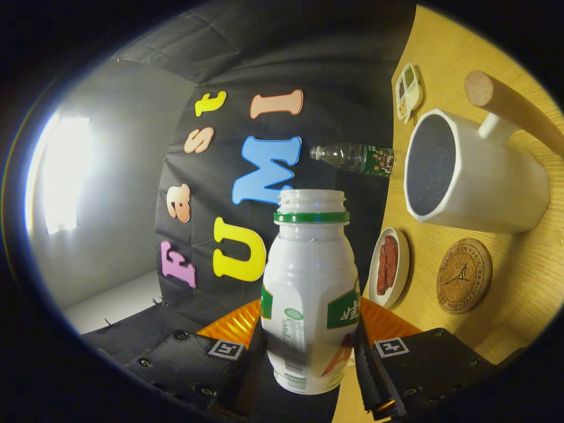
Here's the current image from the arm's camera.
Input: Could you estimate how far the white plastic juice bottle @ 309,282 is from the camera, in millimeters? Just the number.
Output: 80
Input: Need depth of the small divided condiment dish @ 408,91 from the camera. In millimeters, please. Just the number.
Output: 290
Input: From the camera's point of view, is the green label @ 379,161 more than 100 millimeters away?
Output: Yep.
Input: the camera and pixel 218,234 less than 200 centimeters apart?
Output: Yep.
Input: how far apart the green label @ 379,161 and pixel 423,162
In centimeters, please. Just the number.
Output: 21.1
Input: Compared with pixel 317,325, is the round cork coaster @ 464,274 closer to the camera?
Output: Nope.
